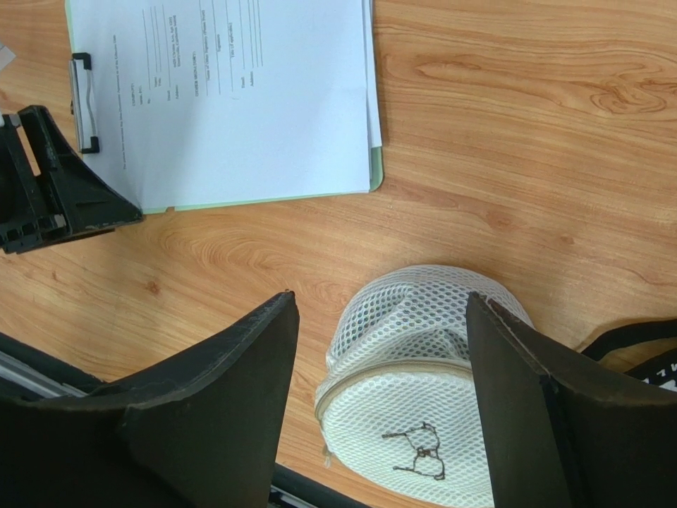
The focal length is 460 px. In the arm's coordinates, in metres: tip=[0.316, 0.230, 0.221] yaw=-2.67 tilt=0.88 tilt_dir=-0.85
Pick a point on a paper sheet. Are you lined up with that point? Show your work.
Paper sheet: at (232, 99)
Going straight down, the gripper lands at: (456, 267)
Error right in the picture: about -0.195 m
Error up in the picture: about 0.141 m
Picture right, in the arm's axes = (cos(yaw), sin(yaw)) = (cos(-2.67), sin(-2.67)) = (-0.891, -0.454)
Picture up, in the arm's axes = (-sin(yaw), cos(yaw)) = (0.454, -0.891)
Move = error right * picture right + error up * picture up = -0.195 * (-0.891, -0.454) + 0.141 * (0.454, -0.891) = (0.238, -0.037) m
Goal = tip + move = (0.316, 0.230) + (0.238, -0.037) = (0.554, 0.193) m
Distance to move = sqrt(0.238^2 + (-0.037)^2) = 0.241 m
Lined up (within 0.02 m)? 0.241 >= 0.02, so no
